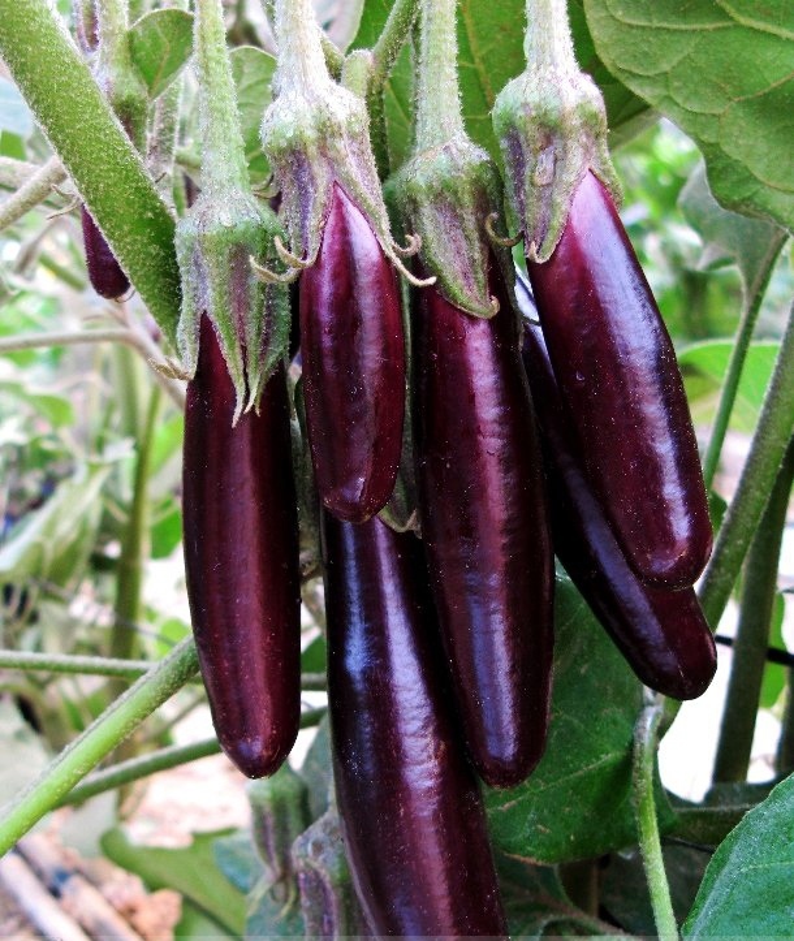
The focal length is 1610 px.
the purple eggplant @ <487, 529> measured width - 0.032 m
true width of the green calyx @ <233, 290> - 0.027 m
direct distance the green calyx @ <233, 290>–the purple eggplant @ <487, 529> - 0.092 m
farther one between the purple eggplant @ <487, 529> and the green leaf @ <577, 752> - the green leaf
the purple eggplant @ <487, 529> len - 0.134 m
